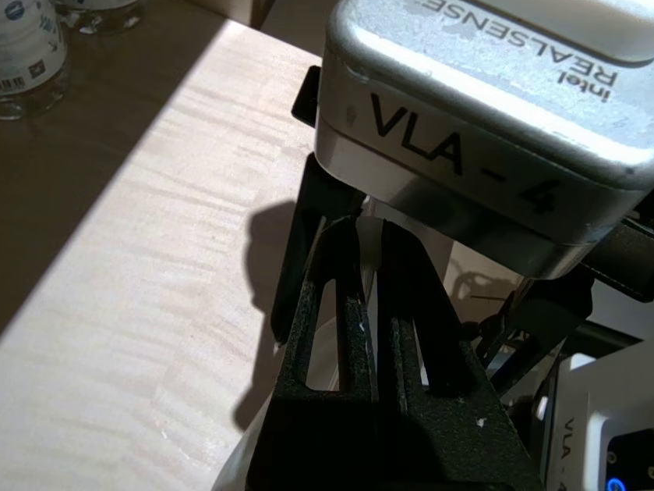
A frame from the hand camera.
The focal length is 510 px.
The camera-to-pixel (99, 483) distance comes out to 217 mm.
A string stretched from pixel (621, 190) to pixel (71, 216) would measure 267 mm.
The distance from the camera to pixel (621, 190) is 75 mm.
